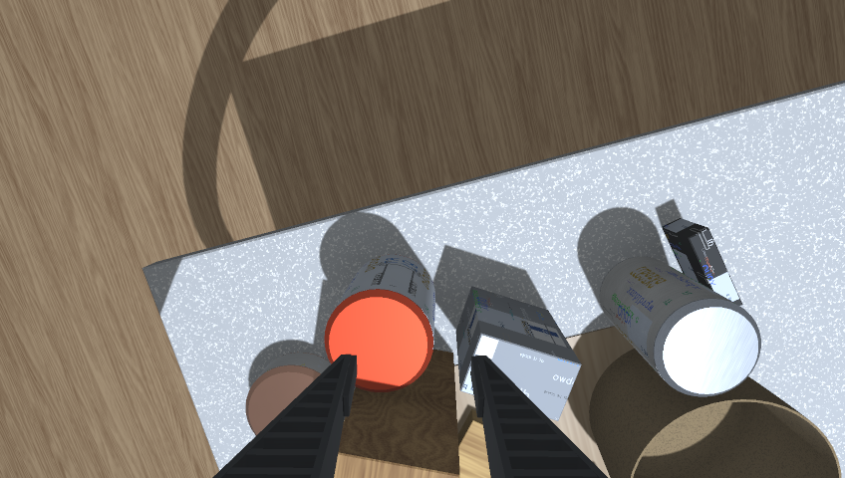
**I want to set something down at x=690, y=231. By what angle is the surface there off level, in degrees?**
89

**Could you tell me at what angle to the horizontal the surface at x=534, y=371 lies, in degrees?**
0

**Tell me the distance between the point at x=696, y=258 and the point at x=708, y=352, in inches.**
4

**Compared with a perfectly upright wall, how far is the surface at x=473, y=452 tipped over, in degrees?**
90

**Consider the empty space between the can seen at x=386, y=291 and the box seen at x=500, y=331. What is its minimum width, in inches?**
1

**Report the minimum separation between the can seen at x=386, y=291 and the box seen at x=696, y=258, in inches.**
8

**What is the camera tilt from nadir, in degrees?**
12

